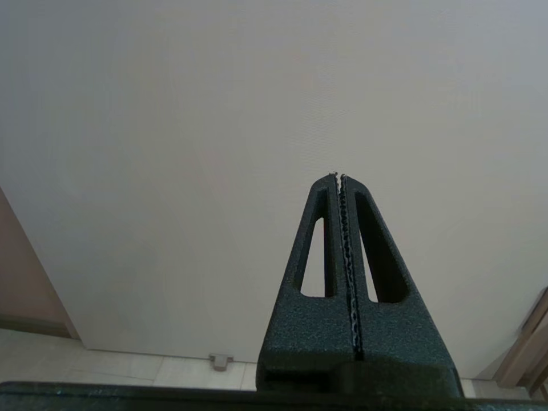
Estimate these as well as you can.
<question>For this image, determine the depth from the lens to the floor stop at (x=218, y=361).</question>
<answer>about 32.6 in</answer>
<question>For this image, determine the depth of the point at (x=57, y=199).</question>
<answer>about 25.0 in</answer>
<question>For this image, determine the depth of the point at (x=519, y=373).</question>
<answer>about 28.8 in</answer>
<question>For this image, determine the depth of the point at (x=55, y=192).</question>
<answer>about 24.7 in</answer>
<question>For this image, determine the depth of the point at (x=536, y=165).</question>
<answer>about 18.0 in</answer>
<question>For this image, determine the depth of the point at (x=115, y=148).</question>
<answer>about 21.9 in</answer>
